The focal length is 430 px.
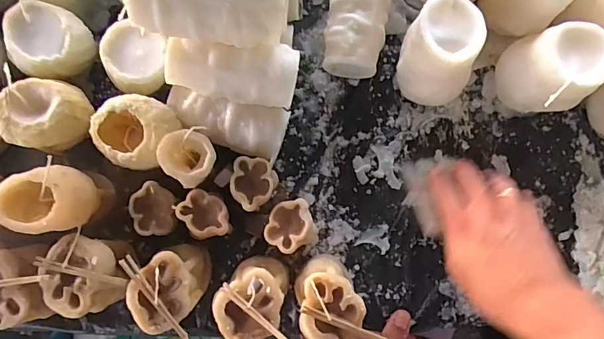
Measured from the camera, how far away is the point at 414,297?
1.526ft

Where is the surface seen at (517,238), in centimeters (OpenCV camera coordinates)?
(16.9, 5.4, 33.5)

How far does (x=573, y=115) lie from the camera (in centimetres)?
48.3

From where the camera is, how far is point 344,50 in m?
0.434

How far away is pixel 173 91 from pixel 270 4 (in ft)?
0.486

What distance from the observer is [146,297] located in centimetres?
38.4

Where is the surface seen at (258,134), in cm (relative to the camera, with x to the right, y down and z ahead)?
(-4.3, -3.5, 42.2)

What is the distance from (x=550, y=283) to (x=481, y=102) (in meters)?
0.237

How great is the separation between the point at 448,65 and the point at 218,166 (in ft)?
0.816

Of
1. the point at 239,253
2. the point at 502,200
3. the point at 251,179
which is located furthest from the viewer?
the point at 239,253

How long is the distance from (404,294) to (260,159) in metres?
0.215

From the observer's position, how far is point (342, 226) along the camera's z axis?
1.551ft

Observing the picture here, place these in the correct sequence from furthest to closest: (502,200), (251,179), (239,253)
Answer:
(239,253)
(251,179)
(502,200)

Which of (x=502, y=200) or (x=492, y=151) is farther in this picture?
(x=492, y=151)

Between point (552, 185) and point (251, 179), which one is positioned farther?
point (552, 185)

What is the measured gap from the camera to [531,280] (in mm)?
316

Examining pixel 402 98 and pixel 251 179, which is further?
pixel 402 98

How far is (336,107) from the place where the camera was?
0.487 m

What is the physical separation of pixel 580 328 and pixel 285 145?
315 millimetres

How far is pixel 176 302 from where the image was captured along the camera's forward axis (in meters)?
0.388

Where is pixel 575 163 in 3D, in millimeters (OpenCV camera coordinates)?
(305, -7, 477)

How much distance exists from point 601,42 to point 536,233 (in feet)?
0.594

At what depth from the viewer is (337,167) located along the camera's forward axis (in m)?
0.479
